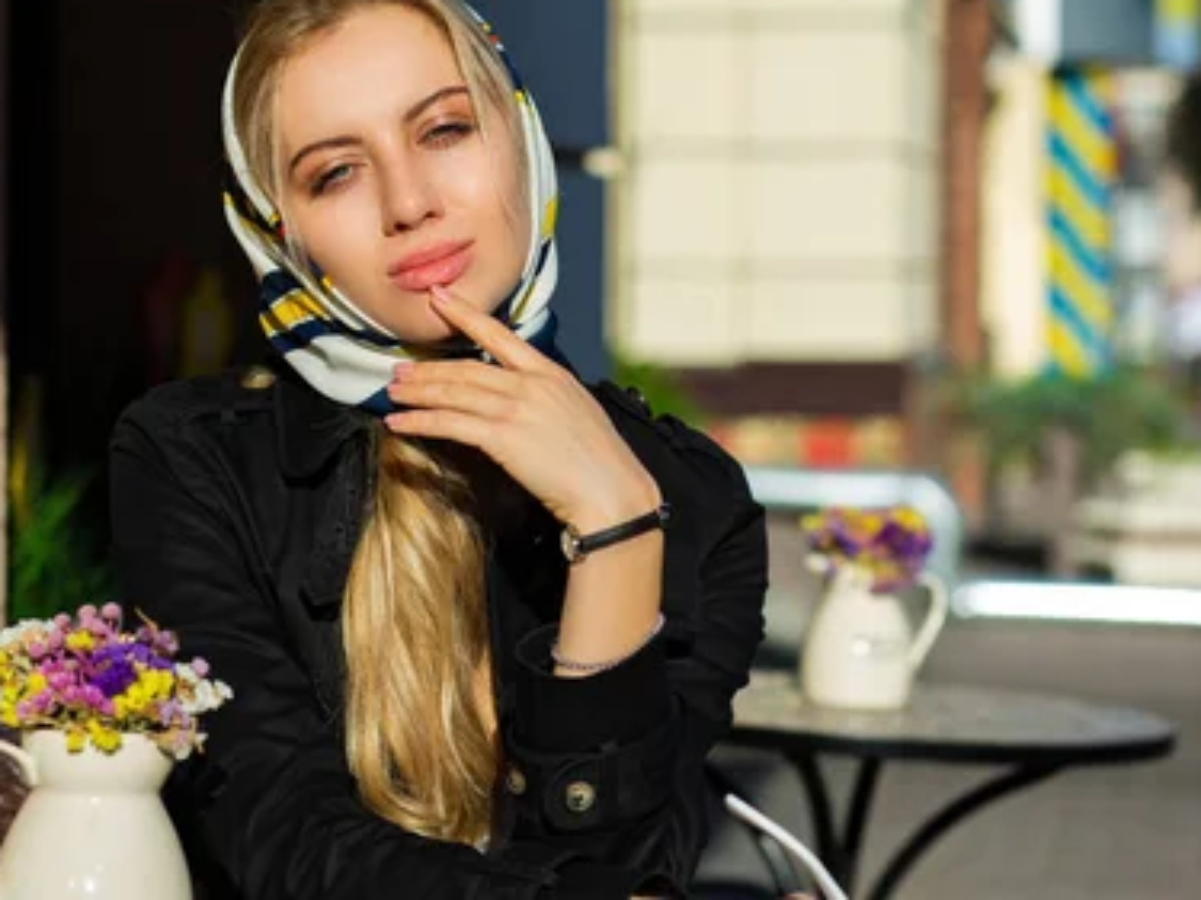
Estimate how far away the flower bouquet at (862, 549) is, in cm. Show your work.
Opposite edges: (806, 546), (934, 543)
Actual size ~ 19.2 cm
Size in pixels = sqrt((934 - 806)**2 + (546 - 543)**2) = 128 px
Focal length ~ 3360 px
Depth = focal length * actual size / size in pixels = 3360 * 19.2 / 128 = 504.0 cm
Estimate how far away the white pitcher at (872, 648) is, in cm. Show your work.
Opposite edges: (805, 638), (937, 638)
Actual size ~ 19.9 cm
Size in pixels = 937 - 805 = 132 px
Depth = focal length * actual size / size in pixels = 3360 * 19.9 / 132 = 506.5 cm
